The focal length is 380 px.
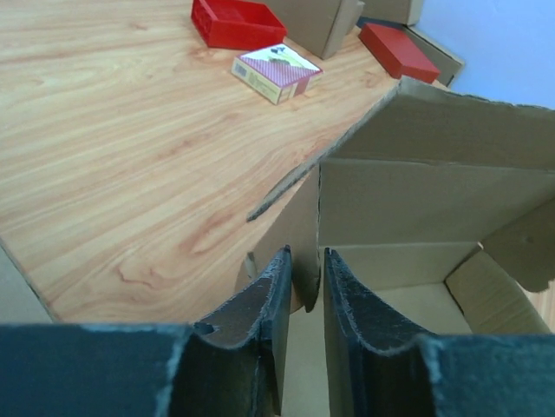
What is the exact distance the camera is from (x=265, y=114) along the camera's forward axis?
1.272 ft

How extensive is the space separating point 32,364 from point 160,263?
0.703 ft

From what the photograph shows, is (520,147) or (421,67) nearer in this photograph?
(520,147)

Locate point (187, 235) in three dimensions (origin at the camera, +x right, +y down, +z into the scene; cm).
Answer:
(-6.0, 1.8, 26.0)

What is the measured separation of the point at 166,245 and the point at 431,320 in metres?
0.196

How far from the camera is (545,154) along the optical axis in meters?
0.152

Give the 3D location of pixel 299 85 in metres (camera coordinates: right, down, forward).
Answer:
(0.025, -0.138, 0.420)

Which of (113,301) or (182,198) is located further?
(182,198)

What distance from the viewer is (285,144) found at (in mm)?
363

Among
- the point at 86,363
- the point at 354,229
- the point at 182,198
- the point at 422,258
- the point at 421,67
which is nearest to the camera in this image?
the point at 86,363

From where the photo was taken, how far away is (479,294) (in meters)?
0.263

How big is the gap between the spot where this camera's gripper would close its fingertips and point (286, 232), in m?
0.013

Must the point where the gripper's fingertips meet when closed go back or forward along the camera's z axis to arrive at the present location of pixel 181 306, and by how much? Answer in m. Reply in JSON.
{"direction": "forward", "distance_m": 0.078}

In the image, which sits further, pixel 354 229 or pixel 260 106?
pixel 260 106

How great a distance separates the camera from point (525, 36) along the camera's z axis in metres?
0.562

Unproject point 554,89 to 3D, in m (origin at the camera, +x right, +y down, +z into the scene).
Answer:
(0.449, -0.193, 0.566)

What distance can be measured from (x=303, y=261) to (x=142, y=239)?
0.149m

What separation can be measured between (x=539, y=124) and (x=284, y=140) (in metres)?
0.260

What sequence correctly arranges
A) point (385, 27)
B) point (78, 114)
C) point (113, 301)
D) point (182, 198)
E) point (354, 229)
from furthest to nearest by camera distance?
point (385, 27) → point (78, 114) → point (182, 198) → point (113, 301) → point (354, 229)

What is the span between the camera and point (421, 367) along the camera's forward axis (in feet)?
0.107

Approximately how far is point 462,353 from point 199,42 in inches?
18.63

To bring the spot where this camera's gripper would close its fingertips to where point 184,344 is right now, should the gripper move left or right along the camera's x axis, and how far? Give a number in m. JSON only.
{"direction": "left", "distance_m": 0.021}

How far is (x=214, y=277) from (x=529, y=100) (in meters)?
0.625

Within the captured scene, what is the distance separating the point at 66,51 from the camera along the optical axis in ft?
1.164

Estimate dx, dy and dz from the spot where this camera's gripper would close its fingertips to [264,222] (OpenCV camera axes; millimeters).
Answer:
(-22, -8, 139)

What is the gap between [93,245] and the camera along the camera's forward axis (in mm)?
236

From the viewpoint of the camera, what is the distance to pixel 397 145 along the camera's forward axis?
0.129 m
